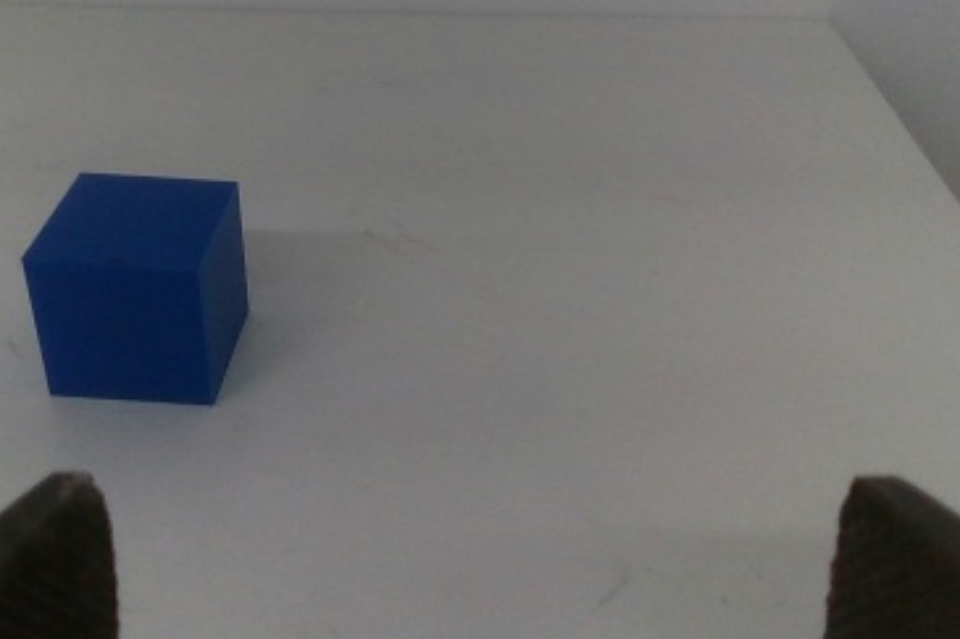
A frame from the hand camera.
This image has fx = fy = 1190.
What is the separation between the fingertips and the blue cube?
23.8 cm away.

